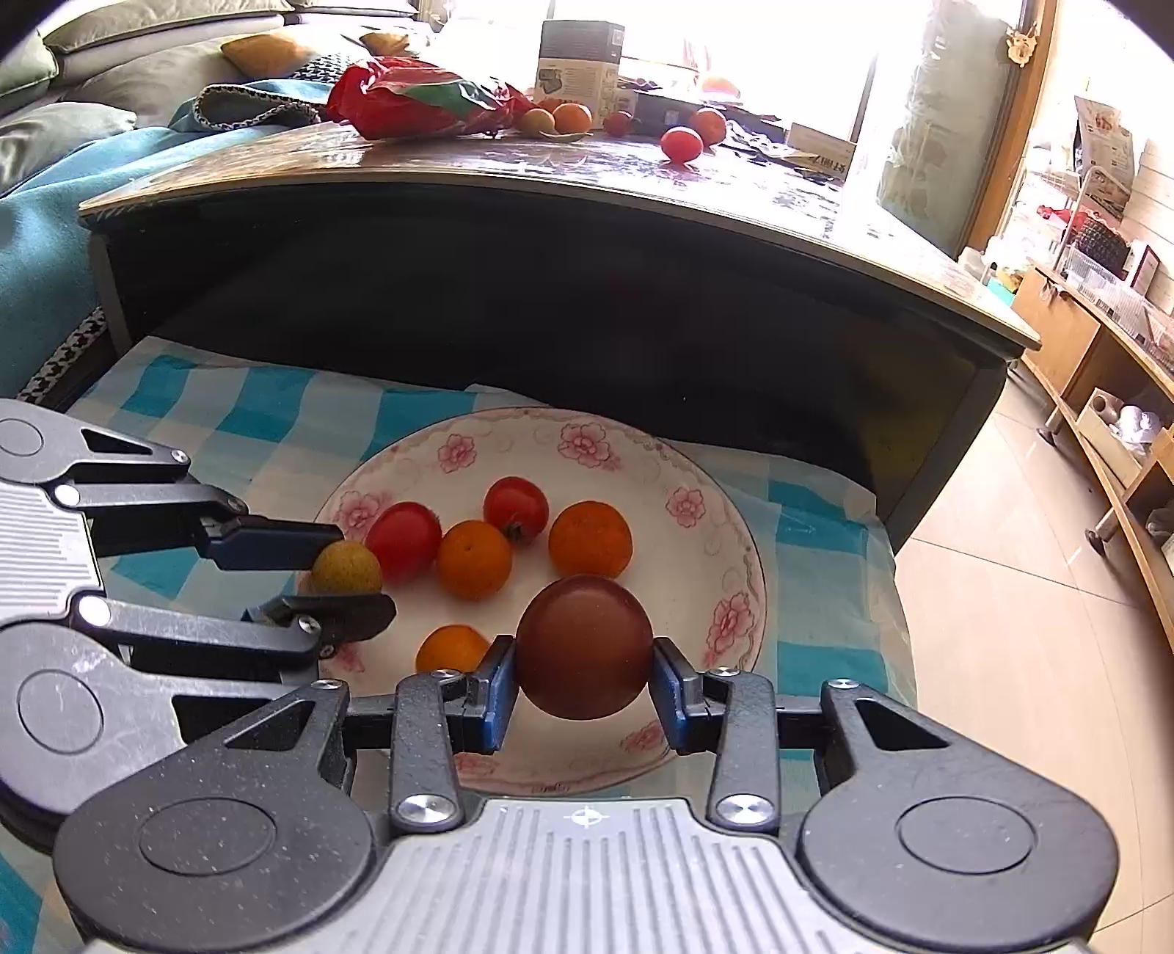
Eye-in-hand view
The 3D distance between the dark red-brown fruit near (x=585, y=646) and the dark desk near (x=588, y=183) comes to 7.3 inches.
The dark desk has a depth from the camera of 7.8 inches.
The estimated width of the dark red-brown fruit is 1.3 inches.
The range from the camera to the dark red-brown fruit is 4.9 inches.
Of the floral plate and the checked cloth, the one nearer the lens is the floral plate.
